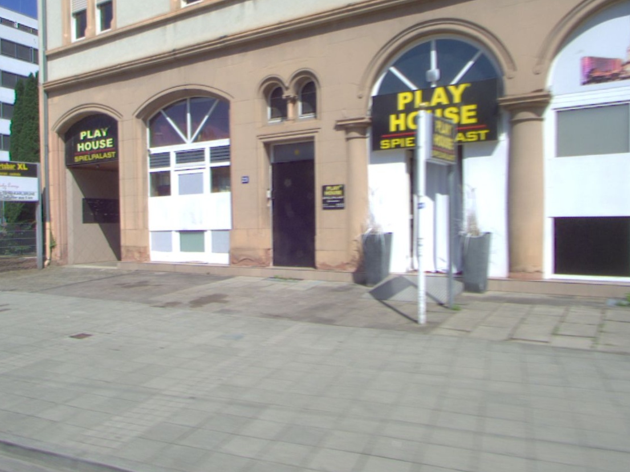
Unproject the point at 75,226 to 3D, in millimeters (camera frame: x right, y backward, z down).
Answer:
(-7104, -15866, -279)

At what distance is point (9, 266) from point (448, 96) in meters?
12.0

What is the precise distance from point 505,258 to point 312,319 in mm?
3685

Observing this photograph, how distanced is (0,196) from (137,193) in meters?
3.77

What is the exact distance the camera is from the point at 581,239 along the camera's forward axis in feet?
29.5

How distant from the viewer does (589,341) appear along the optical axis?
21.2 feet

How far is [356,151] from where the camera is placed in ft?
34.4

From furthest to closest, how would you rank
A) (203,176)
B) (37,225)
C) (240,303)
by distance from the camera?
(37,225), (203,176), (240,303)

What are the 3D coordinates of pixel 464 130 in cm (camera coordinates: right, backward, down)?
(245, -971, -169)

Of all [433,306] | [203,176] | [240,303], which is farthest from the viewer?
[203,176]

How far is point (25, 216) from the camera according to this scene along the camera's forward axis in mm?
14619

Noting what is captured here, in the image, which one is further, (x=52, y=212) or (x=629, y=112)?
(x=52, y=212)

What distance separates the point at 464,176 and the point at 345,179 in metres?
2.19

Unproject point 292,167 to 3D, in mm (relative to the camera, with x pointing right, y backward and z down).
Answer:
(-455, -11075, -1301)

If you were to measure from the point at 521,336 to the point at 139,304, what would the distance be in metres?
5.53

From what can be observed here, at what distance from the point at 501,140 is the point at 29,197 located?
12644 millimetres

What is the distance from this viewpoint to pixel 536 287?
29.6 ft

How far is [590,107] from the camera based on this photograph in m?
8.90

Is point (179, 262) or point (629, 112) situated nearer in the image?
point (629, 112)

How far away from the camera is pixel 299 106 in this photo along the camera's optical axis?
10986mm

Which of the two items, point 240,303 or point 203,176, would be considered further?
point 203,176

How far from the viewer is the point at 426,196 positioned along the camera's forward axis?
10.6 metres

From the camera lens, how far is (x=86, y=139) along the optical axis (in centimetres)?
1439
